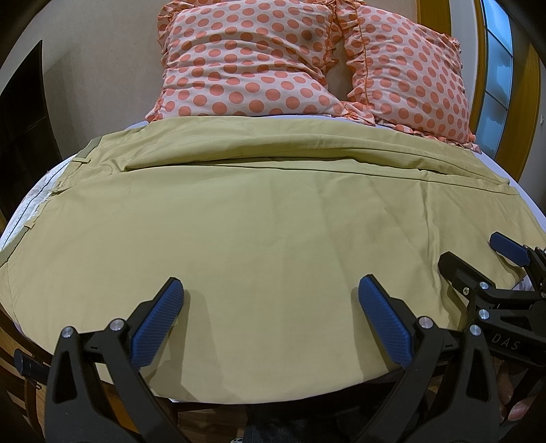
[request] What's the depth of the spot at pixel x=318, y=365 in this frame?
A) 82 millimeters
B) 12 millimeters
C) 23 millimeters
D) 43 millimeters
[reply] A
[request] How far does the spot at pixel x=397, y=116 lie from the point of view of this shot?
A) 374 millimeters
B) 611 millimeters
C) 997 millimeters
D) 1629 millimeters
[reply] A
[request] Find which of the spot at pixel x=187, y=182 and the spot at pixel x=129, y=279 lies farther from the camera.
A) the spot at pixel x=129, y=279
B) the spot at pixel x=187, y=182
[reply] B
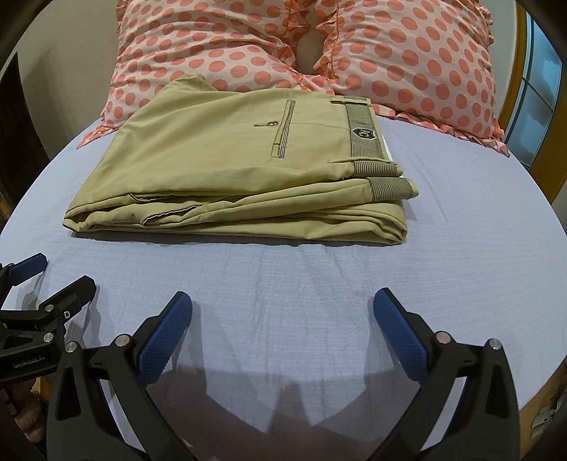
[request] What's the depth of the spot at pixel x=99, y=240 in this frame?
A) 539 millimeters
B) 145 millimeters
C) 75 millimeters
D) 279 millimeters
[reply] B
[request] How far does the spot at pixel x=123, y=259 lie from the point of view of this shot?
A) 446 millimeters
B) 200 millimeters
C) 299 millimeters
D) 134 millimeters
[reply] D
[request] Find which of the spot at pixel x=299, y=95 and the spot at pixel x=369, y=290 lies farther from the camera.
A) the spot at pixel x=369, y=290
B) the spot at pixel x=299, y=95
[reply] B
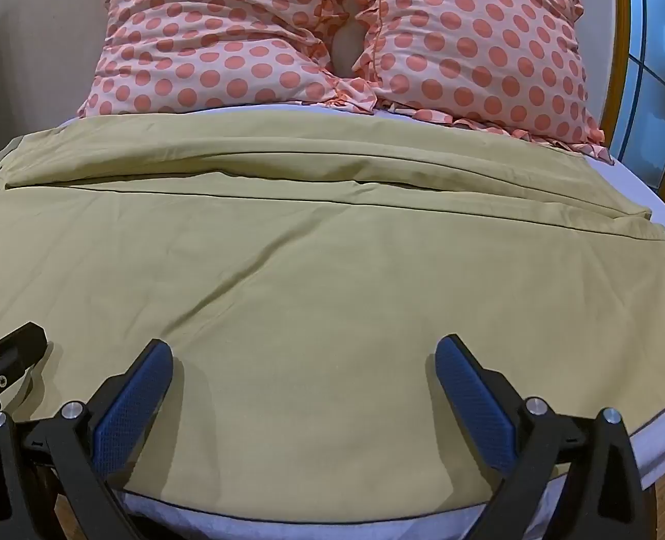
[request] What's the depth of the spot at pixel x=522, y=266 in this frame?
A) 92 millimeters
B) 165 millimeters
C) 532 millimeters
D) 296 millimeters
[reply] B
[request] How far does the spot at pixel x=402, y=356 lie from the point of view of this shot?
A) 121 millimeters
B) 179 millimeters
C) 82 millimeters
D) 56 millimeters
[reply] A
[request] Find which of the spot at pixel x=328, y=155 and the spot at pixel x=565, y=378 lies farther from the camera.
A) the spot at pixel x=328, y=155
B) the spot at pixel x=565, y=378
[reply] A
